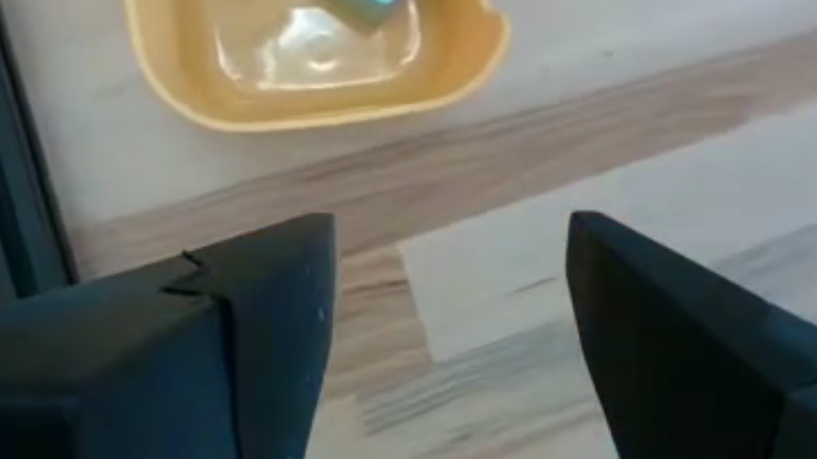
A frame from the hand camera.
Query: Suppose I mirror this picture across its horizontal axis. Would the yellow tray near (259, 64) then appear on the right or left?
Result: Left.
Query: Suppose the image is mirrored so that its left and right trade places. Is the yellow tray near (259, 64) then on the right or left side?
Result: Right.
